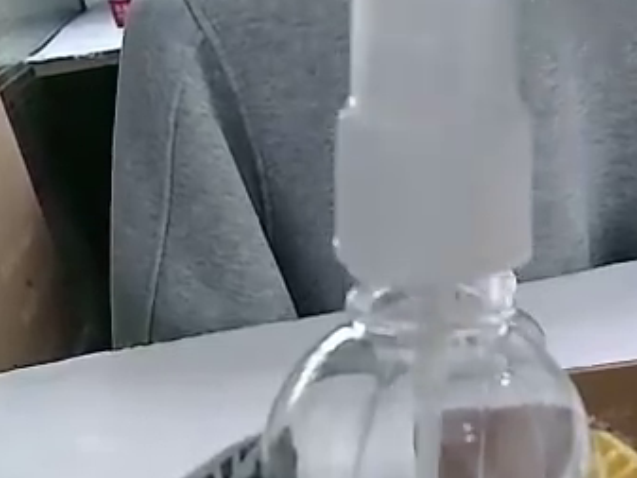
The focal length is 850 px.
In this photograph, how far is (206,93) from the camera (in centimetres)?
48.4

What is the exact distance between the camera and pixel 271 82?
47.9cm

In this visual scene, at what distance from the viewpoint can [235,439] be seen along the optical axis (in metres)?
0.406

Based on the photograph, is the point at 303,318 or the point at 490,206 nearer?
the point at 490,206

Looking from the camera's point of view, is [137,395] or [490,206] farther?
[137,395]

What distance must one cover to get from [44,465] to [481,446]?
368mm

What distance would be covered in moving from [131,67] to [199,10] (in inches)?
1.99

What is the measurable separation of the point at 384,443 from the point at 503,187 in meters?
0.031

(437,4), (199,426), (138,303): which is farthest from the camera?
(138,303)

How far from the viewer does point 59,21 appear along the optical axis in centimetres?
189.0

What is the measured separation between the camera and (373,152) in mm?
88

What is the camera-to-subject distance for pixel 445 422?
0.301 ft

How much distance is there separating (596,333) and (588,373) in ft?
0.372

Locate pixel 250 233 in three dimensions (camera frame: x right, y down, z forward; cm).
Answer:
(-4.0, -0.3, 50.3)

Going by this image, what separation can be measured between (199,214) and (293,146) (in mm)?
67

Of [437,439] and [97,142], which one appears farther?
[97,142]

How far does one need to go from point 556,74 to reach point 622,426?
21.0 cm

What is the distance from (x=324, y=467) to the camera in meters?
0.098

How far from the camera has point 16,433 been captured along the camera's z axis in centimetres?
44.7

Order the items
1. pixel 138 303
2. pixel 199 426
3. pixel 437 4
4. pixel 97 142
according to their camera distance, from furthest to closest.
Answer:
pixel 97 142 → pixel 138 303 → pixel 199 426 → pixel 437 4

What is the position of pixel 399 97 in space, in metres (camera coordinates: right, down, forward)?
(0.008, -0.014, 0.087)

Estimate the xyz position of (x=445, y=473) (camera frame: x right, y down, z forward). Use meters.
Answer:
(0.014, 0.026, 0.092)

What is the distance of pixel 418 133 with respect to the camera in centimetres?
8.6
